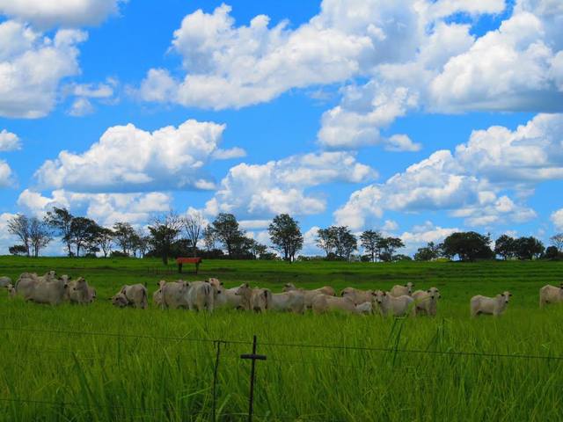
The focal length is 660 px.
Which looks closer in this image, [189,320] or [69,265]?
[189,320]

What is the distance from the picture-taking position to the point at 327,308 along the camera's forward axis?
2003 centimetres

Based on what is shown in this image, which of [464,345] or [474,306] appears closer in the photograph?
[464,345]

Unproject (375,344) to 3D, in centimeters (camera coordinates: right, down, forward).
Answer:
(127, 181, 891)

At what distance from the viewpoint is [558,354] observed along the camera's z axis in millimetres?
8008

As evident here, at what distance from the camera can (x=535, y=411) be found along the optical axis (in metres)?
5.41

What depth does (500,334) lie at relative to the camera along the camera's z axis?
36.6 feet

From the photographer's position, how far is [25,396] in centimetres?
642

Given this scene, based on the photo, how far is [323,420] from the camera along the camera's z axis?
5.68m

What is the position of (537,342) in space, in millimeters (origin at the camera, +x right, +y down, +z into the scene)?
(3700, 1898, 9453)

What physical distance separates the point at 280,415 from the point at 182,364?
55.2 inches

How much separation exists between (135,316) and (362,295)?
1001cm

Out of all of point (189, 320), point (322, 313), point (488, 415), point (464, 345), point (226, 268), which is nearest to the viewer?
point (488, 415)

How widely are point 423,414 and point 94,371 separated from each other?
333 cm

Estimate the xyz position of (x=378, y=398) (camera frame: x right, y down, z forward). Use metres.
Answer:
(0.85, 1.65, 5.76)

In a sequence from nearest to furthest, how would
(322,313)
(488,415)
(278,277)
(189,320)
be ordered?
(488,415) < (189,320) < (322,313) < (278,277)

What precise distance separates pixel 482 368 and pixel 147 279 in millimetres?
41423

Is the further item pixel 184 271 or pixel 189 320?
pixel 184 271

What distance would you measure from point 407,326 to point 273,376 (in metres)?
6.21

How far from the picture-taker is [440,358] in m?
7.05

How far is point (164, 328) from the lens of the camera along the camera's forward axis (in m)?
12.8

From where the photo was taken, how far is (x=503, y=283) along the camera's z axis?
44750 mm

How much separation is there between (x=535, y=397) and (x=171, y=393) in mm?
3413
